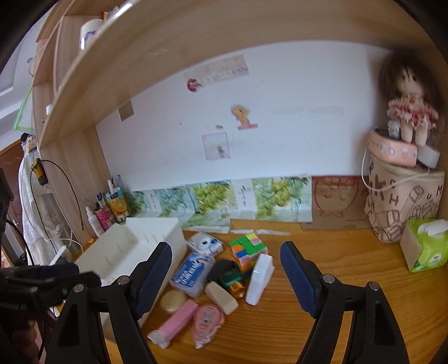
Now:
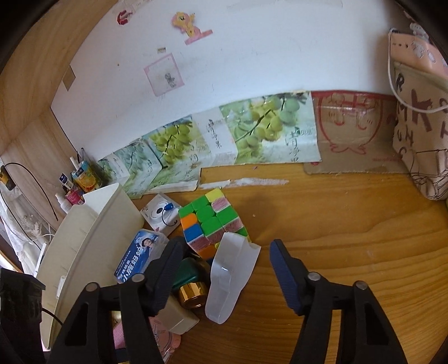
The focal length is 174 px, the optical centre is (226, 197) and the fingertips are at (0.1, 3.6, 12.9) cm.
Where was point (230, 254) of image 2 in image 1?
[264, 264]
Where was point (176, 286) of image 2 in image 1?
[228, 283]
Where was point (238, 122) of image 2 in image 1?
[262, 191]
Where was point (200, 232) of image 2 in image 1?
[245, 253]
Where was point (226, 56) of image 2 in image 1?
[263, 146]
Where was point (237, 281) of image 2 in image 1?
[264, 282]
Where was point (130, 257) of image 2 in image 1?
[186, 269]
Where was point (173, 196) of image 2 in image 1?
[212, 235]
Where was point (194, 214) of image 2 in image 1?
[240, 244]
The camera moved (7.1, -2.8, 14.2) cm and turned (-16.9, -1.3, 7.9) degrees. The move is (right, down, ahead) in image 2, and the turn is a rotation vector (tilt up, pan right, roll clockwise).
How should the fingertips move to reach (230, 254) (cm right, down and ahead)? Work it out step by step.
In image 1: (264, 264)
Lens distortion: too large to triangulate
Depth: about 13.0 cm
Right of the camera = (x - centre x) * depth / focal length = (230 - 226) * 13.0 / 174 = 0.3 cm
Down from the camera = (y - centre y) * depth / focal length = (254 - 197) * 13.0 / 174 = 4.3 cm
From the fingertips = (right, down, depth) - fingertips = (0.3, 4.3, 13.0) - (0.1, 3.6, 12.9) = (0.2, 0.7, 0.1) cm
Between the fingers? yes
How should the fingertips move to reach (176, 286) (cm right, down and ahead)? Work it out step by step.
In image 1: (228, 283)
Lens distortion: too large to triangulate
Depth: about 14.4 cm
Right of the camera: about -4.7 cm
Down from the camera: about 8.3 cm
From the fingertips = (right, down, depth) - fingertips = (-4.7, 8.3, 14.4) - (0.1, 3.6, 12.9) = (-4.8, 4.7, 1.5) cm
Between the fingers? no
